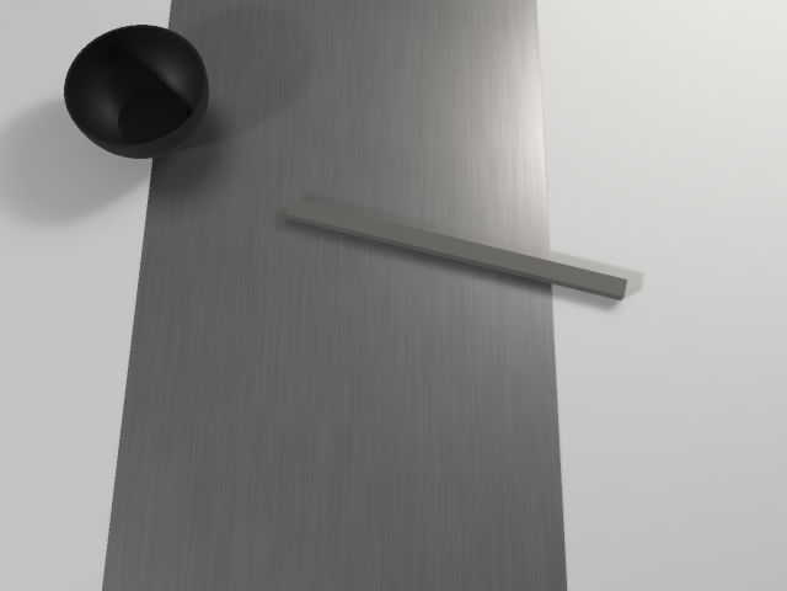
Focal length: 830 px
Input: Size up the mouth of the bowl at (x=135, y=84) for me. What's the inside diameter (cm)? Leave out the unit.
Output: 9.7
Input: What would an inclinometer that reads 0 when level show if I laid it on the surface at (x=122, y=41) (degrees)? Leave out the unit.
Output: 82
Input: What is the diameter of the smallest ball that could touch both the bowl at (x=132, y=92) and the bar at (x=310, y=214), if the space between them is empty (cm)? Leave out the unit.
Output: 8.4
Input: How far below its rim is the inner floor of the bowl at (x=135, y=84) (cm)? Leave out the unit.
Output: 4.7
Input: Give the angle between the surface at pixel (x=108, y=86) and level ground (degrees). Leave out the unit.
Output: 53
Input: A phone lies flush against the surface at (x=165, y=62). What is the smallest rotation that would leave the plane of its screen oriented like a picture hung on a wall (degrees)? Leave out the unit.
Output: 32
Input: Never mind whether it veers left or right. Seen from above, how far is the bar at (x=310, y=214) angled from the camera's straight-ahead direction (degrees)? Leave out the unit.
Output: 78
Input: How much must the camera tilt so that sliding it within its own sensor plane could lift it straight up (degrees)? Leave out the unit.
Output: 71
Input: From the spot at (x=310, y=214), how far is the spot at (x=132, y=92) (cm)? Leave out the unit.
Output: 17.6
